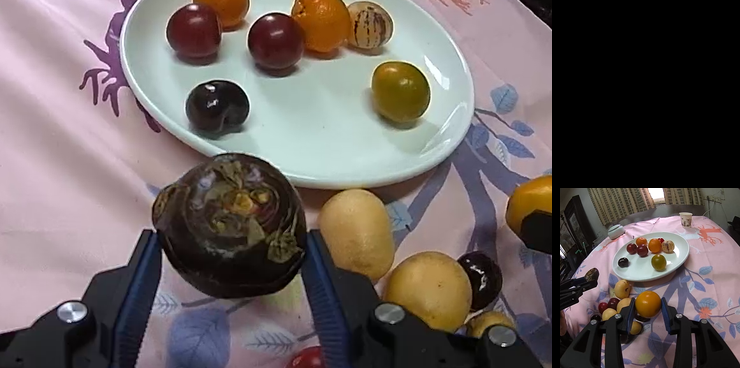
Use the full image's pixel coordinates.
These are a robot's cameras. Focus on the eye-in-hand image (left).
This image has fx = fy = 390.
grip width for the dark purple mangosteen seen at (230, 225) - 42mm
